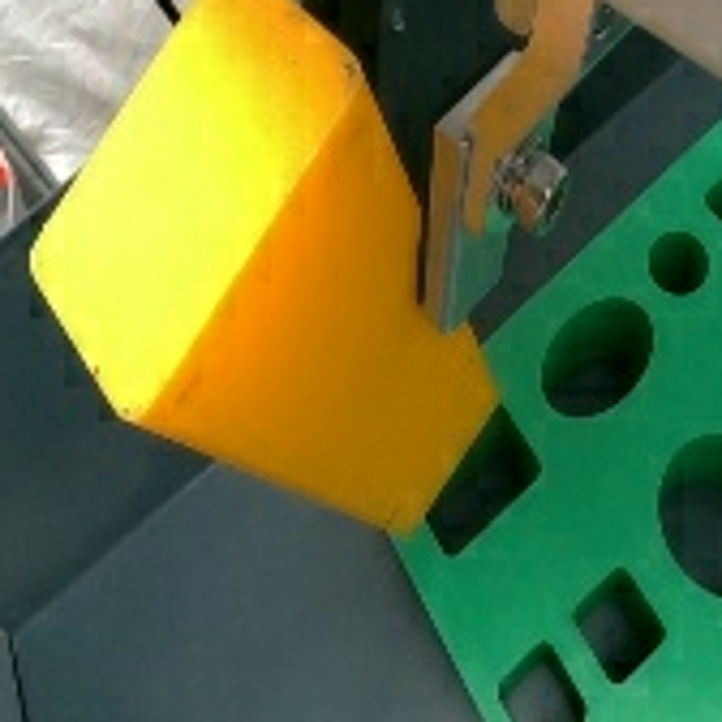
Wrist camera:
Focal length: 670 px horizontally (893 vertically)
**Question:** What is the distance between the camera and the surface at (350, 268)? Give it in cm.
**Answer:** Close to 13.3 centimetres.

**Question:** What is the distance between the camera and the surface at (32, 449)? Give it in cm.
**Answer:** Close to 34.2 centimetres.

**Question:** What is the distance between the camera and the surface at (388, 363)? Give it in cm.
**Answer:** Close to 16.7 centimetres.

**Question:** What is the distance between the camera and the surface at (118, 277)? Give it in cm.
**Answer:** Close to 11.6 centimetres.

**Question:** What is the distance between the camera and the surface at (427, 638)? Give it in cm.
**Answer:** Close to 33.6 centimetres.

**Question:** What is the distance between the camera and the surface at (126, 556)? Give it in cm.
**Answer:** Close to 39.0 centimetres.

**Question:** The surface at (358, 539) closer than 18 centimetres to the lens? (Y/N)
**Answer:** N

